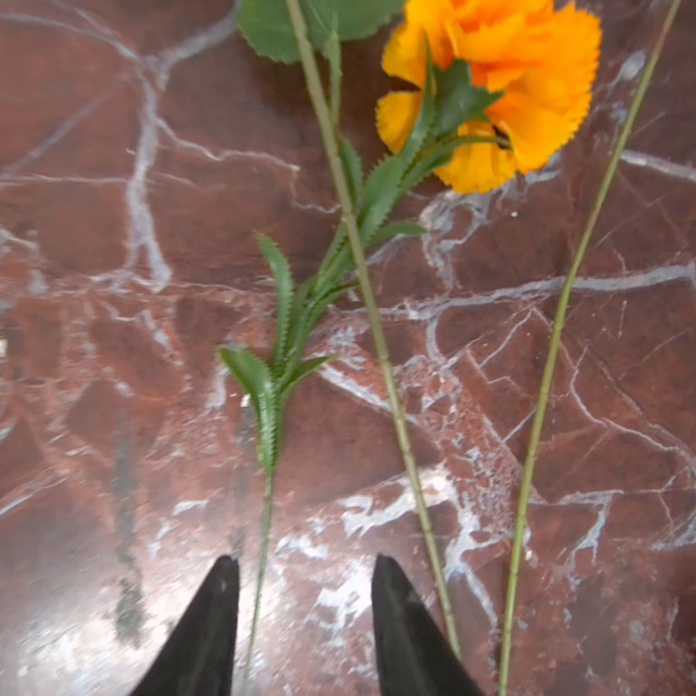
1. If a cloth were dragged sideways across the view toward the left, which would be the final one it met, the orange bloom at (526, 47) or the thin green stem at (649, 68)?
the orange bloom
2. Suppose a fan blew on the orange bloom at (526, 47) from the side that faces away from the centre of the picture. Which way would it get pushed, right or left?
left
